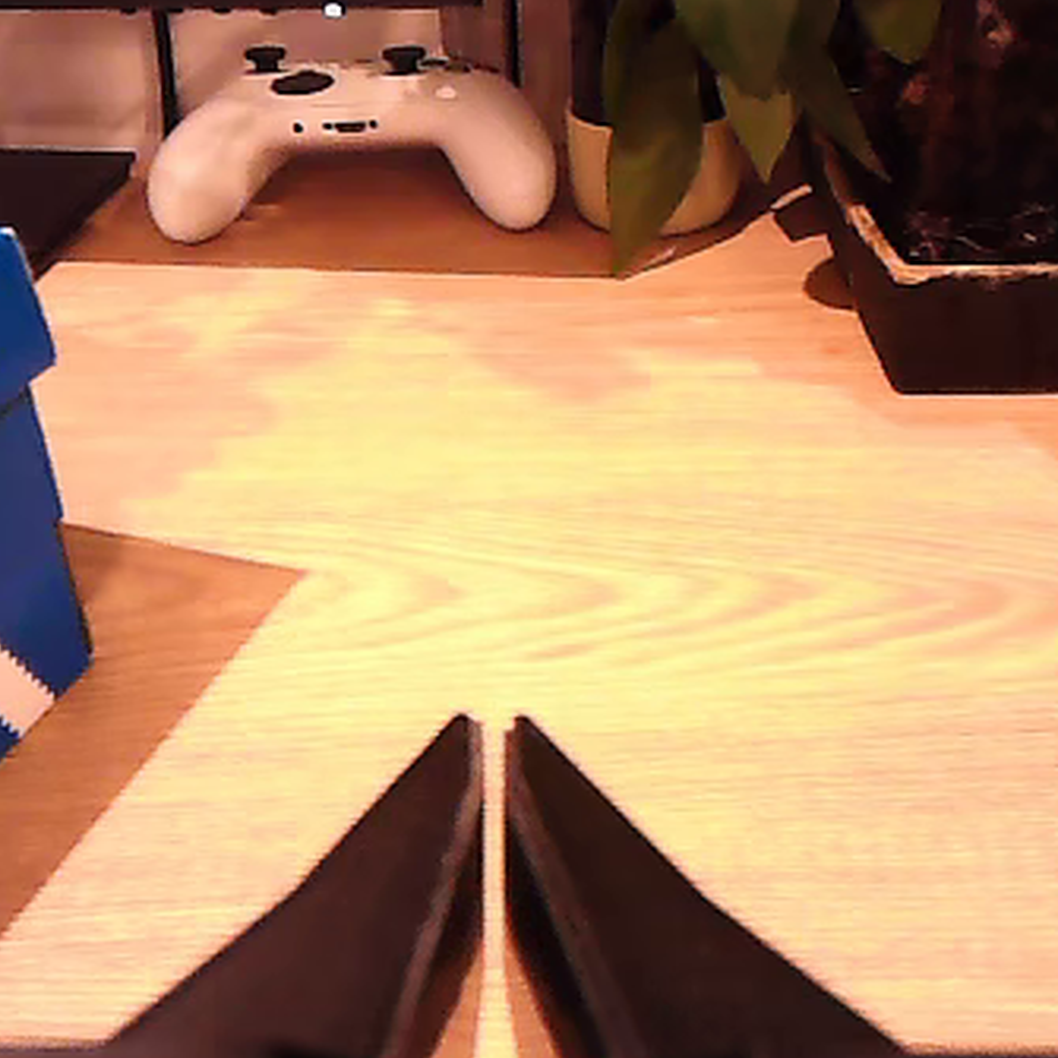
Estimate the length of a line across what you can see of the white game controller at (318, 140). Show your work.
Actual span ≈ 14.9 cm
Opposite edges: (163, 147), (545, 132)
Apparent span = √((545 − 163)² + (147 − 132)²) = 382 px
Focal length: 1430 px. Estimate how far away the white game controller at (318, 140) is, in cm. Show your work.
Depth = focal length × actual span / apparent span = 1430 × 14.9 / 382 = 55.8 cm
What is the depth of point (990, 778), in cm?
30.2
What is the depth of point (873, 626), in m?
0.347
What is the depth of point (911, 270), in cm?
41.5
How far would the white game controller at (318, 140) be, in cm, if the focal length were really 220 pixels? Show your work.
Depth = focal length × actual span / apparent span = 220 × 14.9 / 382 = 8.6 cm
